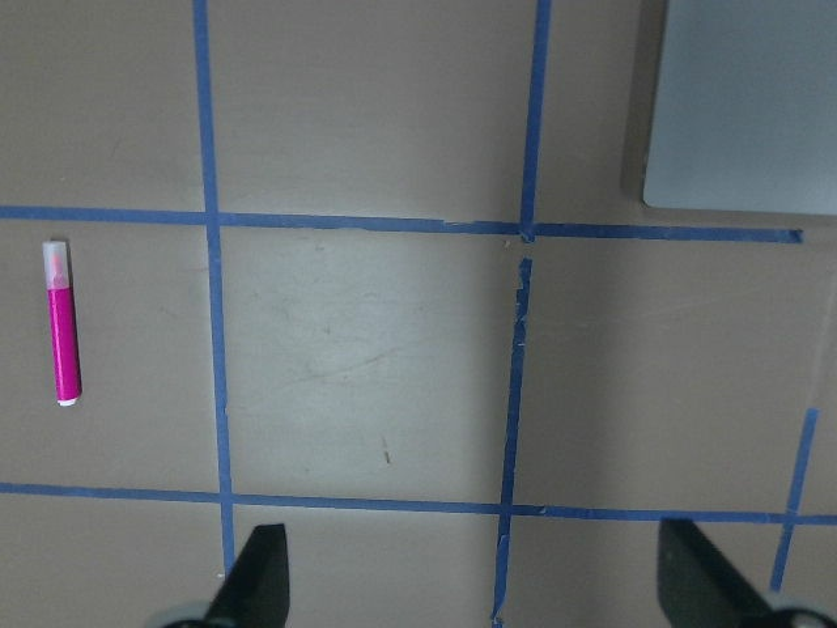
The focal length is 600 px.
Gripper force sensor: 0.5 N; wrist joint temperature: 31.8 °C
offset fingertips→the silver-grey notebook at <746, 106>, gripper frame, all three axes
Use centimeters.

right 21.3 centimetres, then up 17.5 centimetres, then forward 27.8 centimetres

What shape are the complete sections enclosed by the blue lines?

Approximately rectangular.

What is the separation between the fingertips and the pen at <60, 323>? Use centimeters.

around 43.0 centimetres

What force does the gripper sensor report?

0.5 N.

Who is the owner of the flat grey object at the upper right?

The owner of the grey object cannot be determined from the photo.

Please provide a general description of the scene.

A grey-brown surface is crossed by several blue lines that resemble tape. A pink object resembling a pen or marker lies on the left, and part of a flat grey object is visible at the upper right. Dark gripper fingers appear along the bottom edge.

